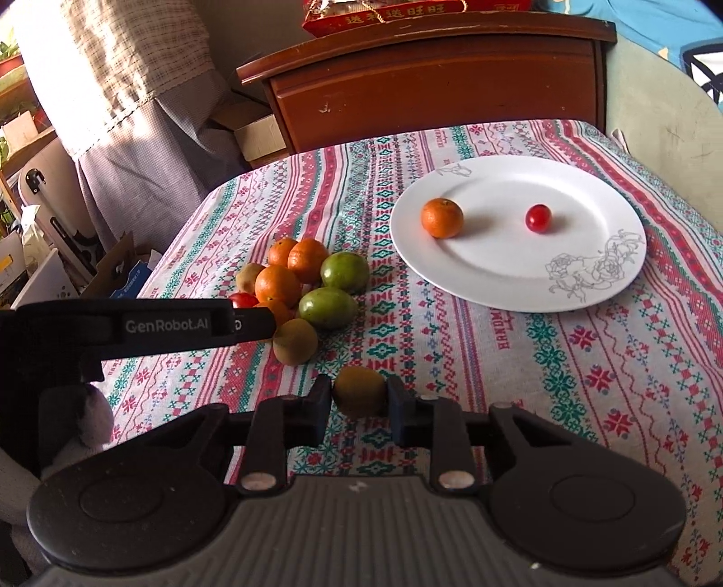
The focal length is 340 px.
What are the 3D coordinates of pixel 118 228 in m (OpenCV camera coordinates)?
(-0.485, -0.155, 0.547)

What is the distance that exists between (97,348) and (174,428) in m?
0.033

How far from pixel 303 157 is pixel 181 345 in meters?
0.360

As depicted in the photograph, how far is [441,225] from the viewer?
0.225 m

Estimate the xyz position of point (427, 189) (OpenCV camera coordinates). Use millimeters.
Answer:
(62, -101, 280)

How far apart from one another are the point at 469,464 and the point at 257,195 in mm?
413

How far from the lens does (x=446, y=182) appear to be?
0.285 meters

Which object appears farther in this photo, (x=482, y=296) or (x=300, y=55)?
(x=300, y=55)

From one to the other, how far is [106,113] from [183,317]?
1.934 ft

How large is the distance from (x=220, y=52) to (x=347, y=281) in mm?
824

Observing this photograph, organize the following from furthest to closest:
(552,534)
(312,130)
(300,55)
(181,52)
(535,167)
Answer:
1. (181,52)
2. (312,130)
3. (300,55)
4. (535,167)
5. (552,534)

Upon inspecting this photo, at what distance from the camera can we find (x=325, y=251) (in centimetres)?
24.1

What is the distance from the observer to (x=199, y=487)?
0.166ft

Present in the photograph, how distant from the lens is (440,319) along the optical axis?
0.634 ft

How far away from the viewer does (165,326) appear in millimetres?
99

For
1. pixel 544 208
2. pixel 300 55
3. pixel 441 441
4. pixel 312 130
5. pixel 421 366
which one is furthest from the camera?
pixel 312 130

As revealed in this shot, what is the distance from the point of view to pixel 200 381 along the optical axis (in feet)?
0.690

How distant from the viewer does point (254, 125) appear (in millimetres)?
529

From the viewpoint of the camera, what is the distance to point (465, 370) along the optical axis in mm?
168

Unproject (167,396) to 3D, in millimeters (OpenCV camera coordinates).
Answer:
(-135, 65, 207)

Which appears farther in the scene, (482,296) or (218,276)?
(218,276)

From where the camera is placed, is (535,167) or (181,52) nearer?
(535,167)

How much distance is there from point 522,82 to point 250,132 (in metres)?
0.461
